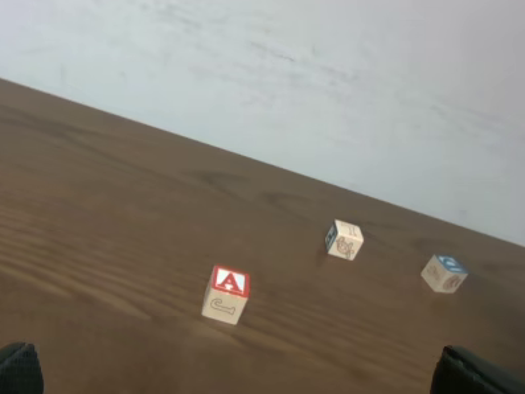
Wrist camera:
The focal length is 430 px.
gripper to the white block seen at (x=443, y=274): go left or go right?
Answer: Right
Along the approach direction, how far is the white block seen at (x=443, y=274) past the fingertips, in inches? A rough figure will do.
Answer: Around 13 inches
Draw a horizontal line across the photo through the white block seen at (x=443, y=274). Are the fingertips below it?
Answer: Yes
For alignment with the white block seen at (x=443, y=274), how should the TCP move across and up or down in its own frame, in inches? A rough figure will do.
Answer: 9 inches to the right, 7 inches down
